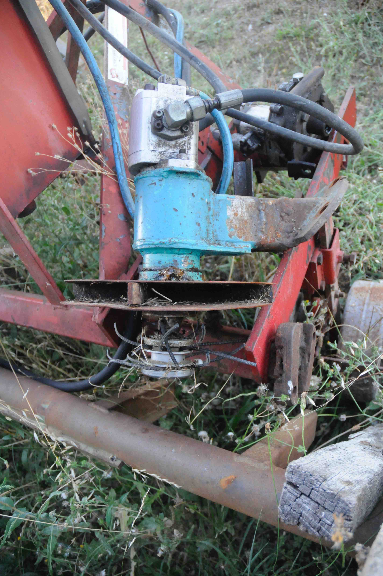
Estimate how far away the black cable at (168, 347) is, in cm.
68.0
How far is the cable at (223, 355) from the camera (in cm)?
69.5
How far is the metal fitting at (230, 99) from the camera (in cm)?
68.5
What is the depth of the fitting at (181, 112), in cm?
66.0
